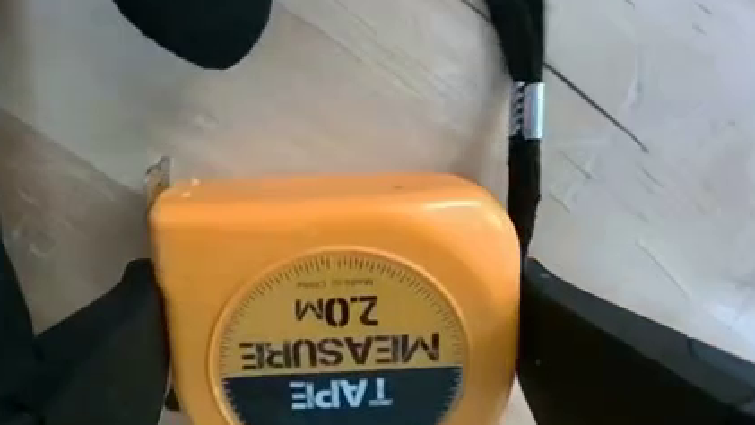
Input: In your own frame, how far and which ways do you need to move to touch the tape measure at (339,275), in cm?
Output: Go 0.3 centimeters left, 1.3 centimeters up and 1.6 centimeters back.
